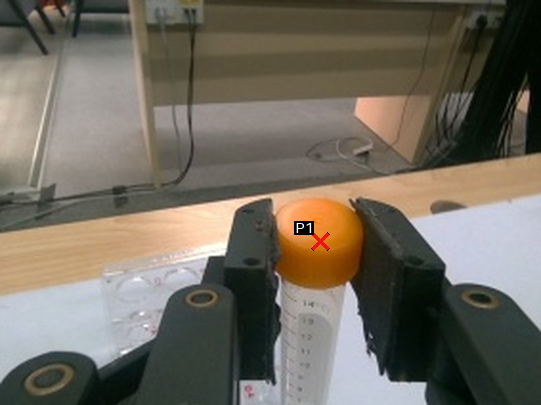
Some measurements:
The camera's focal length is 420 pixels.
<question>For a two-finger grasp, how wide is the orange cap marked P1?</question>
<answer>approx. 1.8 cm</answer>
